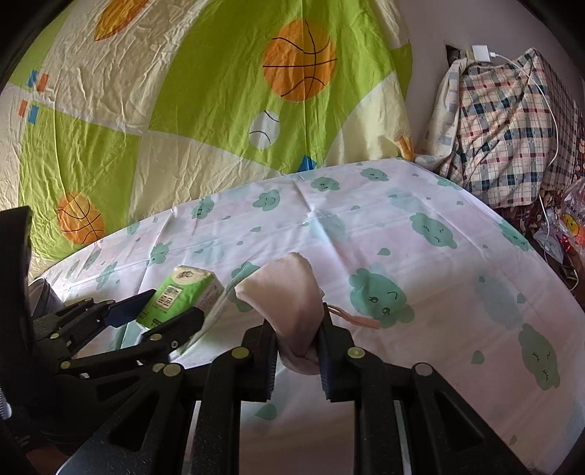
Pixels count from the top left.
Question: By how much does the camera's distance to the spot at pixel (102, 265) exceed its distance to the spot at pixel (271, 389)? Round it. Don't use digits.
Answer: Twenty-three centimetres.

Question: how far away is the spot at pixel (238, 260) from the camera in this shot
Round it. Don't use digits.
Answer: Twenty-four centimetres.

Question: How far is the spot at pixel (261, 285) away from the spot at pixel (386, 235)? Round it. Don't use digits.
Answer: Seventeen centimetres.

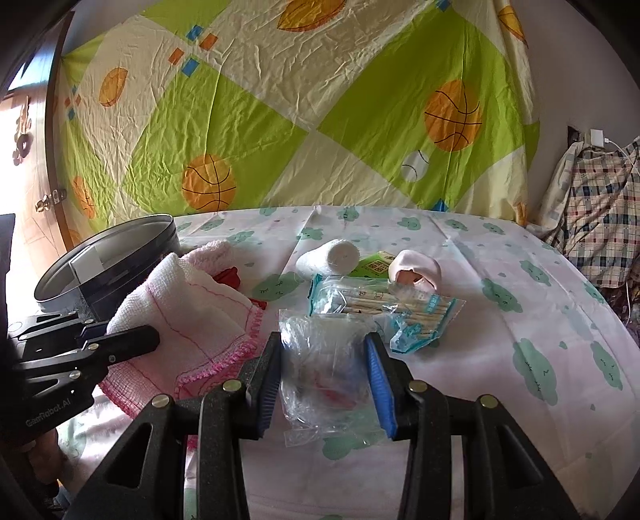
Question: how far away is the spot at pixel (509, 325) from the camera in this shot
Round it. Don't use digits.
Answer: Eighteen centimetres.

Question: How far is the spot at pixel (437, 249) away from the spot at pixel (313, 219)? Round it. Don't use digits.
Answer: Twenty-three centimetres.

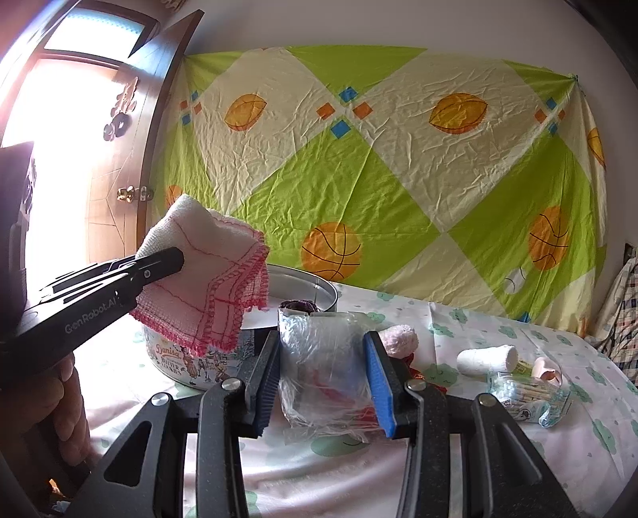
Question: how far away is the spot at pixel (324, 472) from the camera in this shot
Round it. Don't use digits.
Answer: Thirteen centimetres.

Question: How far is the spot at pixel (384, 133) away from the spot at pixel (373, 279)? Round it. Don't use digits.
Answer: Thirty-four centimetres.

